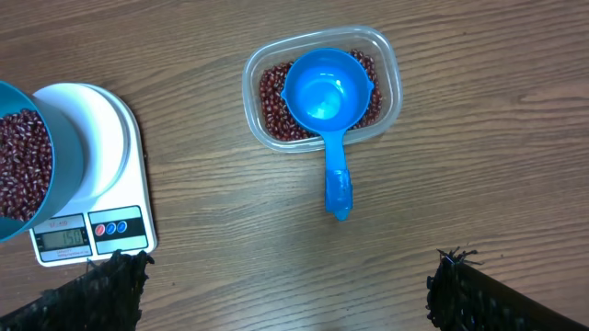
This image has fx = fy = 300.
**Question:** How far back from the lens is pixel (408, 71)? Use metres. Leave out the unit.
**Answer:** 0.371

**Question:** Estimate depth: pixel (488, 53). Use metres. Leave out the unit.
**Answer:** 0.366

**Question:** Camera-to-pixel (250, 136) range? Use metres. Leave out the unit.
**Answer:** 0.378

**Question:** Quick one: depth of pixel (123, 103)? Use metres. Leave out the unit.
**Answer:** 0.368

